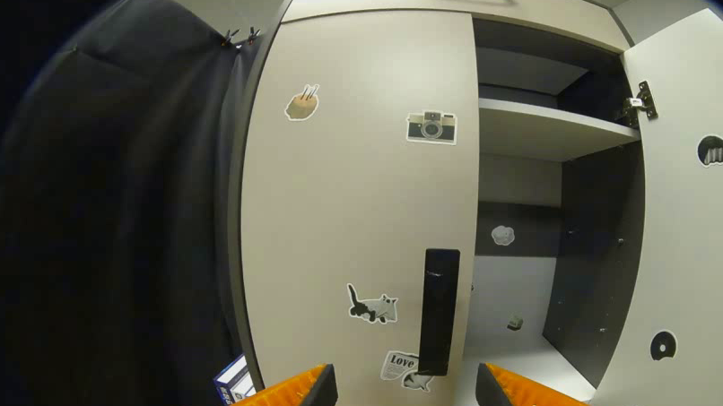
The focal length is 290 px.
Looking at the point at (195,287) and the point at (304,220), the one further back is the point at (195,287).
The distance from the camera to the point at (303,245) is 28.2 centimetres.
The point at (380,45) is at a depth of 27.8 centimetres.
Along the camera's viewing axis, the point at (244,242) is 29.6 centimetres out.
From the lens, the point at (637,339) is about 18.2 centimetres away.
